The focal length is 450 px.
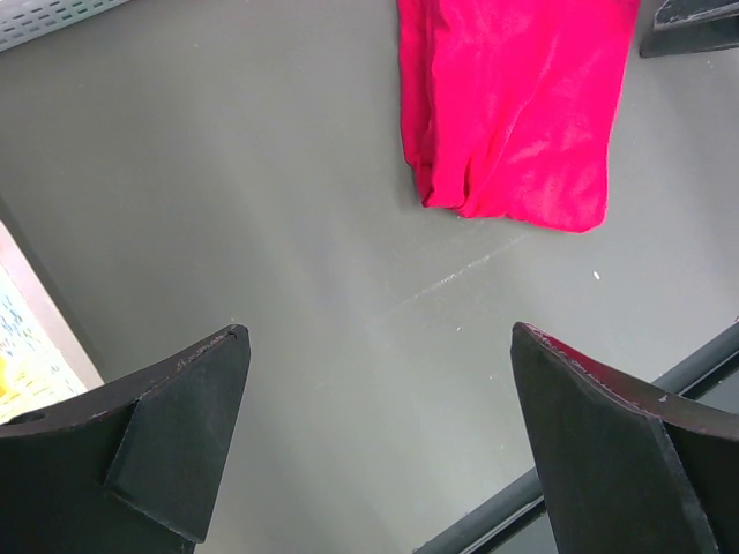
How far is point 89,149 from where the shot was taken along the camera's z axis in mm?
315

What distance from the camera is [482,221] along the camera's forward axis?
15.10 inches

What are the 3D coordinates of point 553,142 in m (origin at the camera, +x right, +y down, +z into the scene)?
(0.147, -0.111, 0.369)

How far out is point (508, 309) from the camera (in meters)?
0.389

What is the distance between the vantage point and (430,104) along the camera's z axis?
13.50 inches

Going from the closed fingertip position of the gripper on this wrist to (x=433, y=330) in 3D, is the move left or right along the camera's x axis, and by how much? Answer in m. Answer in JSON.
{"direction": "right", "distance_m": 0.047}

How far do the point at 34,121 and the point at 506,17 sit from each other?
0.353 meters

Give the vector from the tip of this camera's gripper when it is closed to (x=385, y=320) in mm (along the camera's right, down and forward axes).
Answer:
(7, 15, 215)

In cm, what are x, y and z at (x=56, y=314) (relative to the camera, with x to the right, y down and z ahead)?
(-20.3, 2.3, 28.3)

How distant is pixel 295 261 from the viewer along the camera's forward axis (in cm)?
34.8

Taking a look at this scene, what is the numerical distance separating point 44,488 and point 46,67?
354 mm

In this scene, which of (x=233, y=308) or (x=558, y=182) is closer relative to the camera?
(x=233, y=308)

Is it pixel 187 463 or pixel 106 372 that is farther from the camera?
pixel 106 372

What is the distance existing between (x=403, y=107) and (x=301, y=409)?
9.92 inches

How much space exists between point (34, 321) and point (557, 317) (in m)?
0.389

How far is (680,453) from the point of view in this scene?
0.064 metres

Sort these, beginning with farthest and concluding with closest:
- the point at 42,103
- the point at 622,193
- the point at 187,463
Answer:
the point at 622,193
the point at 42,103
the point at 187,463

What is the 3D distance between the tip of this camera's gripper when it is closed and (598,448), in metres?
0.076

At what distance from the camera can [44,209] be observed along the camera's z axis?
30.8 cm

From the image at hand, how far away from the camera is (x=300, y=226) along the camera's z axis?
0.349 m

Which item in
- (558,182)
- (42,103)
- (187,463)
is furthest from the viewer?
(558,182)

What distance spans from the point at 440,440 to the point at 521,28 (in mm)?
338

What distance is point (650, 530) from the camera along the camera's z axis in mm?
73

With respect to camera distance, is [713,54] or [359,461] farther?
[713,54]

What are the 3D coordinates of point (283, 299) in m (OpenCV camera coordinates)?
(-0.070, 0.017, 0.346)

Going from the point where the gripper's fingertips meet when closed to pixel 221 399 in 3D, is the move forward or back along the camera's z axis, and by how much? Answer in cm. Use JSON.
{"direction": "back", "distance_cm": 2.6}

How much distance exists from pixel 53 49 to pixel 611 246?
1.547 ft
